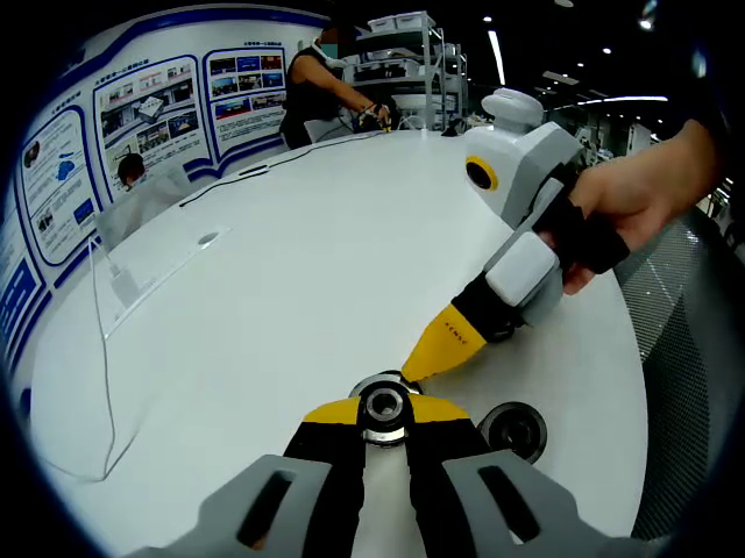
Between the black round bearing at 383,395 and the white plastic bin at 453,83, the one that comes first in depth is the black round bearing.
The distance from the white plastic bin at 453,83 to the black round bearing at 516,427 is 367.4 centimeters.
